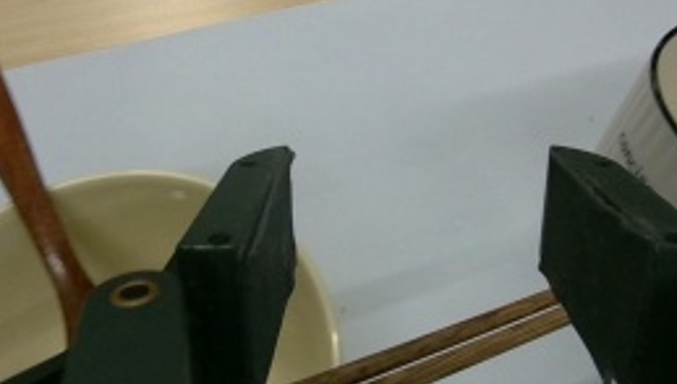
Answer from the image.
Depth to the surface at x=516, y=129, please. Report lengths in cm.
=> About 27.6 centimeters.
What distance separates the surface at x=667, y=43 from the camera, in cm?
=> About 17.4 centimeters.
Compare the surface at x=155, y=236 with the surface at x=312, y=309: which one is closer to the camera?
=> The surface at x=312, y=309.
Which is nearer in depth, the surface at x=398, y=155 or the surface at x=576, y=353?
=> The surface at x=576, y=353.
